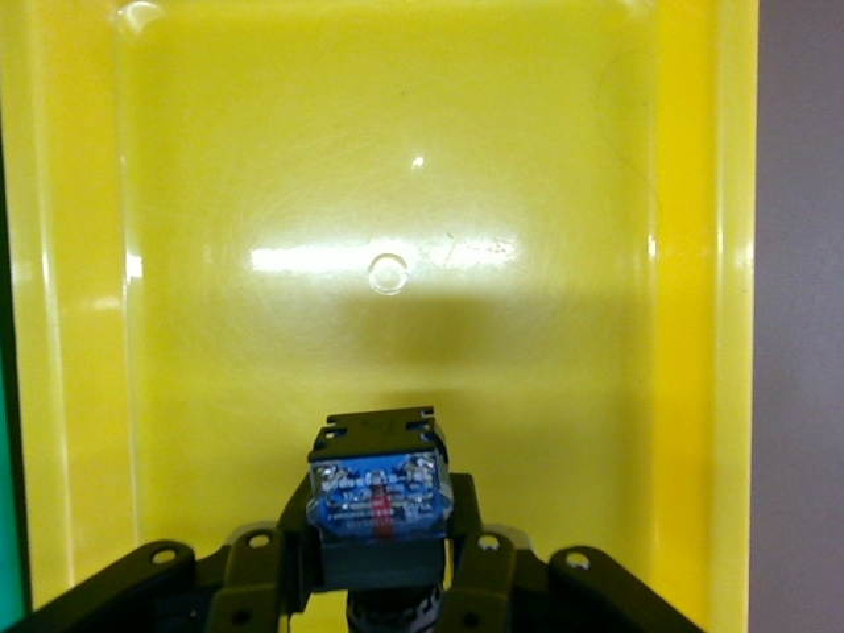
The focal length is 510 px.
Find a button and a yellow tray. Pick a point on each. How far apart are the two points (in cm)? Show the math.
Button: pixel (376, 491), depth ≈ 13.1 cm
Yellow tray: pixel (198, 198), depth ≈ 20.7 cm
Offset in the image plane ≈ 12.3 cm
Depth offset = 20.7 - 13.1 = 7.6 cm
Distance = √(offset in the image plane² + depth offset²) = √(12.3² + 7.6²) = 14.5 cm
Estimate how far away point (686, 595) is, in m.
0.20
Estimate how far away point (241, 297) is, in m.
0.21
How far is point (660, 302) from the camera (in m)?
0.21
